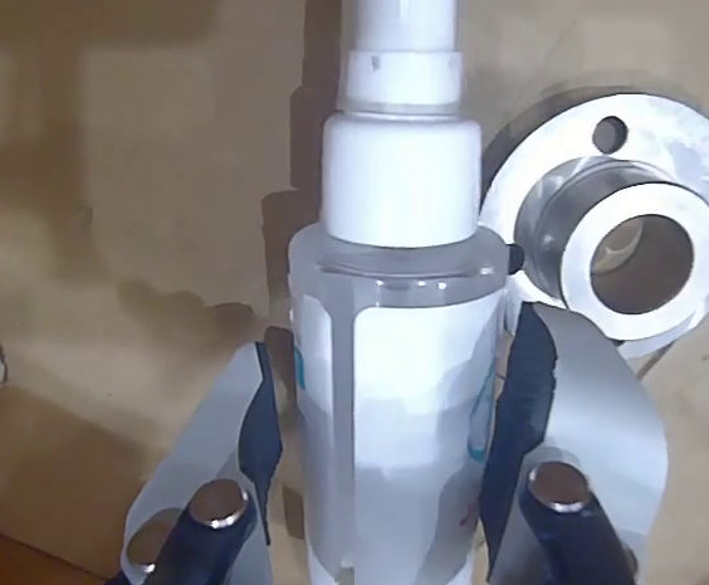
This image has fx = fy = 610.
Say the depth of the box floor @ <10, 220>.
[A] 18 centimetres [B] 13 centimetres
B

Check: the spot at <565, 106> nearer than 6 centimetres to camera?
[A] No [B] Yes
A

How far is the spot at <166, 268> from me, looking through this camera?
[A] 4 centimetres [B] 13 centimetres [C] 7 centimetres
B

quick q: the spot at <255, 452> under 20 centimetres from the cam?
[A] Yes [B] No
A

